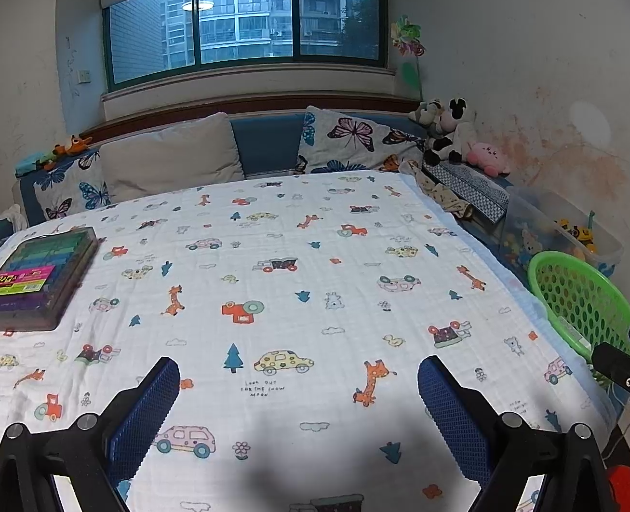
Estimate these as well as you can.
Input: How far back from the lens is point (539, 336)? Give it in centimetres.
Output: 26.9 cm.
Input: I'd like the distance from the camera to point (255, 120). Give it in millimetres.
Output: 1224 mm.
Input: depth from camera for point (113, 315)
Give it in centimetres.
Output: 29.3 cm.
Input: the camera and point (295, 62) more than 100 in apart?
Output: No.
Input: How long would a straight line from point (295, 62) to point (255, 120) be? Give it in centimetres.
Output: 91.2 cm.
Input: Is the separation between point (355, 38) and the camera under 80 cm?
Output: No.
